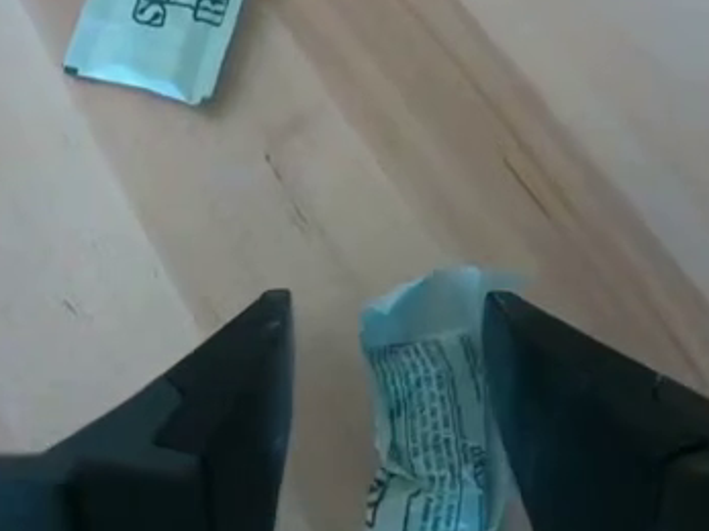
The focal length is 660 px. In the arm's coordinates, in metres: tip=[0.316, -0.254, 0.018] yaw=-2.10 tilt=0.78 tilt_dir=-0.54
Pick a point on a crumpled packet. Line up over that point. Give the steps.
Crumpled packet: pixel (432, 423)
Spot straight below the gripper: (392, 319)
Error right in the picture ≈ 0.005 m
Error up in the picture ≈ -0.017 m
Picture right, in the arm's axes = (cos(yaw), sin(yaw)) = (cos(-2.10), sin(-2.10)) = (-0.505, -0.863)
Picture up, in the arm's axes = (-sin(yaw), cos(yaw)) = (0.863, -0.505)
Move = error right × picture right + error up × picture up = 0.005 × (-0.505, -0.863) + (-0.017) × (0.863, -0.505) = (-0.017, 0.004) m
Target = tip + move = (0.316, -0.254) + (-0.017, 0.004) = (0.299, -0.250) m
Distance to move = √((-0.017)² + 0.004²) = 0.017 m
Already lined up (within 0.02 m)? 0.017 < 0.02, so yes
